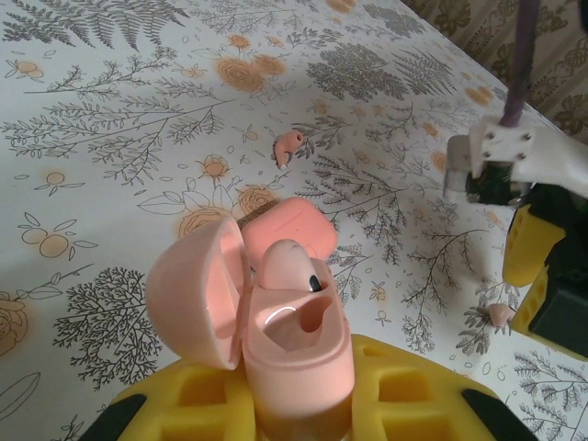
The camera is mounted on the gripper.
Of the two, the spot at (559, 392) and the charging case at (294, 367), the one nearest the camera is the charging case at (294, 367).
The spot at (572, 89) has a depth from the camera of 23.1 inches.
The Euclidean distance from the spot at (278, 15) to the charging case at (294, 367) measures 17.5 inches.
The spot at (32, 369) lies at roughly 5.5 inches from the camera.
